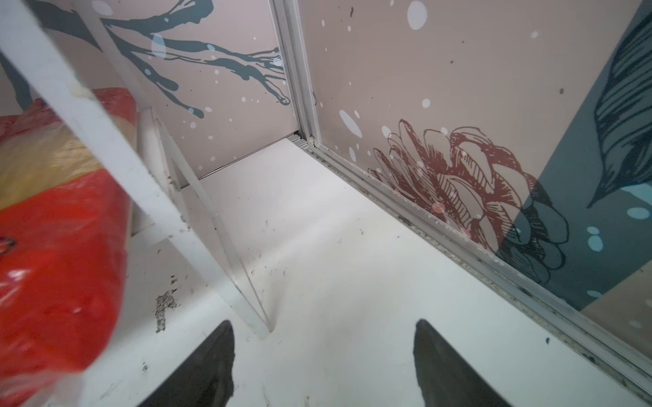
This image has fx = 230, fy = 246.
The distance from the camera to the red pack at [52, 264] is 6.8 cm.
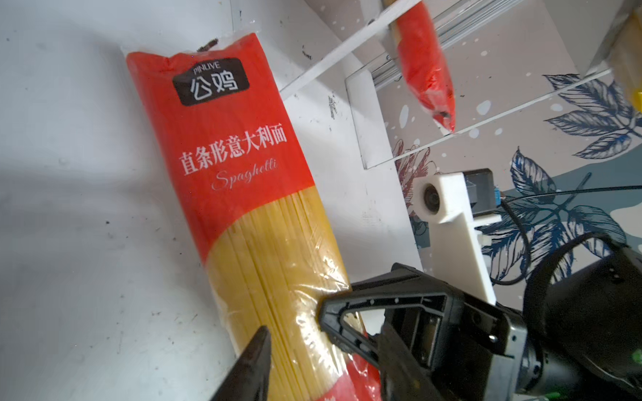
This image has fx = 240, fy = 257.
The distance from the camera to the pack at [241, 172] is 14.8 cm.
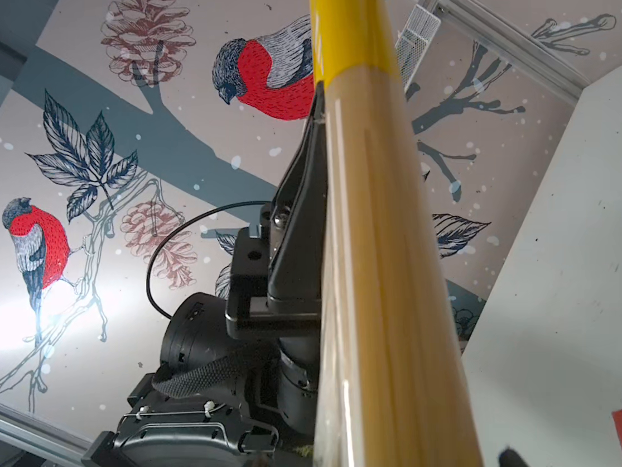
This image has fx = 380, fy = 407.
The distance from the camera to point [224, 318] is 25.8 cm.
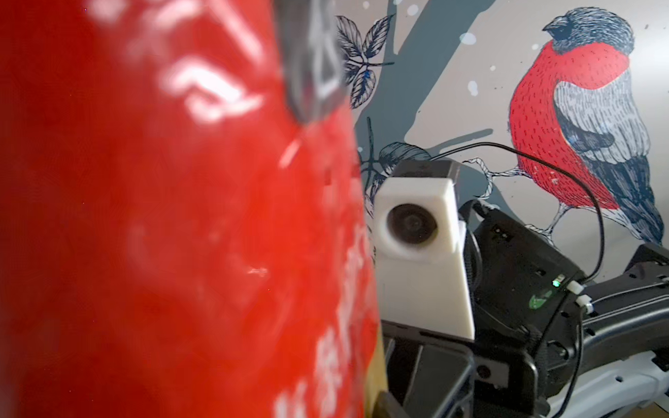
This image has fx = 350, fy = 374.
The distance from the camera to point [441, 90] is 65.7 cm.
